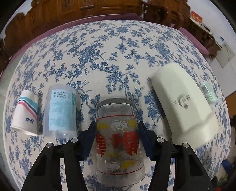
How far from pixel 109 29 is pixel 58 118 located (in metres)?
0.351

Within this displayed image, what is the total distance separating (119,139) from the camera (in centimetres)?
9.2

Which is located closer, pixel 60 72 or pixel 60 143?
pixel 60 143

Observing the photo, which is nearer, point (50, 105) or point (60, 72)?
point (50, 105)

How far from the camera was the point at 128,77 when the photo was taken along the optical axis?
7.38 inches

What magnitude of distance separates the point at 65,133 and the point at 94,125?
0.144 feet

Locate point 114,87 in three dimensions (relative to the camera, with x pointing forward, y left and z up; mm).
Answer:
(177, 6, 25)

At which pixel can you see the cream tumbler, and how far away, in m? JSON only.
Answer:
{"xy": [185, 101], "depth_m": 0.097}

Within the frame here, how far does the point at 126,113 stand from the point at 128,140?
0.034 meters

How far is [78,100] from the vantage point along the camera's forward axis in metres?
0.164

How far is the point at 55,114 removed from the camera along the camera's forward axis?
99 mm

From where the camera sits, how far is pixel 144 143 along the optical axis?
0.285 ft

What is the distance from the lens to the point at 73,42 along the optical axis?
0.786 ft

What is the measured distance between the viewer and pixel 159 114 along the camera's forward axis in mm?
160

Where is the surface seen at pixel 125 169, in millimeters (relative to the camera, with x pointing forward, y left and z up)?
(72, -8, -72)

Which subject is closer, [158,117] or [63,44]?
[158,117]

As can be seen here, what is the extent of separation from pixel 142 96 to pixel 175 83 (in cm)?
7.3

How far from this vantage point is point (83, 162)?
0.122 meters
